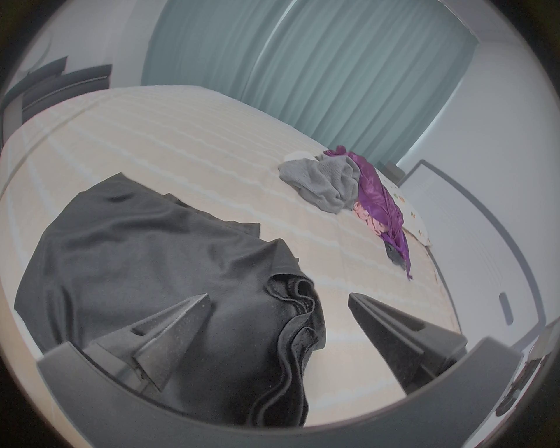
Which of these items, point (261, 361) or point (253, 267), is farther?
point (253, 267)

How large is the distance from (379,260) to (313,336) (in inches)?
11.46

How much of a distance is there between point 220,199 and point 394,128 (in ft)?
5.706

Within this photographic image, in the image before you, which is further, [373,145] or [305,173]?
[373,145]

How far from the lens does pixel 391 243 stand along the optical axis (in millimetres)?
395

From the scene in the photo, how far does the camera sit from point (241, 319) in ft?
0.372

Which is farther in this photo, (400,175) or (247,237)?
(400,175)

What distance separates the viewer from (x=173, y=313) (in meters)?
0.062

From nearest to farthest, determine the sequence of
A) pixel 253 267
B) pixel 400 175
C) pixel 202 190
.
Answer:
pixel 253 267, pixel 202 190, pixel 400 175

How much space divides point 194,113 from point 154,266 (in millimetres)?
555

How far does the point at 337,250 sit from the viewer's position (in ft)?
0.869

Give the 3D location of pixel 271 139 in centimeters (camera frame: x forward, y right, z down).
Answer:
(53.3, -3.2, -32.2)

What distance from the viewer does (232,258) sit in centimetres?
14.8

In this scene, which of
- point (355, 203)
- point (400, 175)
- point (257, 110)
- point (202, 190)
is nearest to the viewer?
point (202, 190)

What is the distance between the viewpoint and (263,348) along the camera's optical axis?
107mm

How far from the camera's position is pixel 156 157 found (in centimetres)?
20.4

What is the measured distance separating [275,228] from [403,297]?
35.3cm

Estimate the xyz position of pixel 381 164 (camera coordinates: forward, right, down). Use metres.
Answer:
(1.382, 1.101, -0.638)

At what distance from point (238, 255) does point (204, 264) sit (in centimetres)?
3.6

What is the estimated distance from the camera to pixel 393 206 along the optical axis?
0.415m

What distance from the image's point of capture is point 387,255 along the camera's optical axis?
0.366 m

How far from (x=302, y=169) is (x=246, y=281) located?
28.5cm

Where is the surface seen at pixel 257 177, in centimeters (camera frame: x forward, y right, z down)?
(30.1, -4.6, -9.5)
